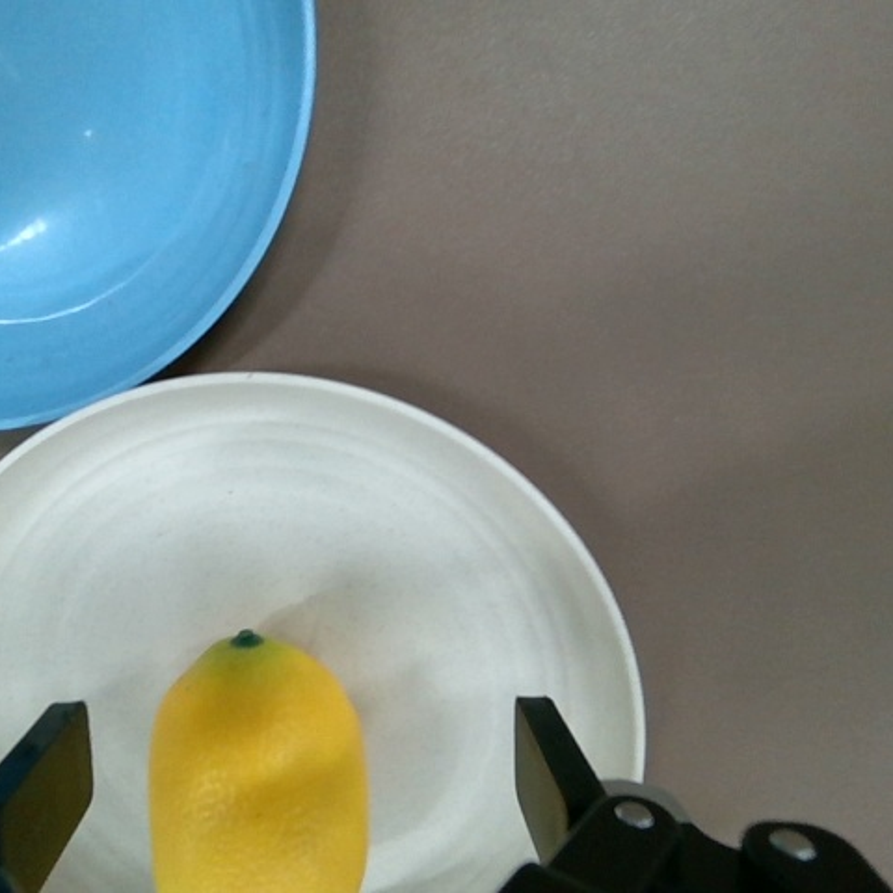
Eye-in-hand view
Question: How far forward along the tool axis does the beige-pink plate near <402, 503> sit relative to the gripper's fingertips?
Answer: About 5.2 centimeters, forward only.

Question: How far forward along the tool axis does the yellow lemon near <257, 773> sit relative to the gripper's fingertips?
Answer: About 0.8 centimeters, forward only.

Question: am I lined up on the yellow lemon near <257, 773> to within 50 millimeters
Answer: Yes

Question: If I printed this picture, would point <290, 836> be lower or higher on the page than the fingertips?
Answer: In the picture, point <290, 836> appears lower than the fingertips.

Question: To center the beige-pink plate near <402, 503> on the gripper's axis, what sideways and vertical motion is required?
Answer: You'd move 2.7 centimeters to the right and 3.8 centimeters up.

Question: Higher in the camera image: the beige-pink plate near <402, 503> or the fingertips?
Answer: In the camera image, the beige-pink plate near <402, 503> appears higher than the fingertips.

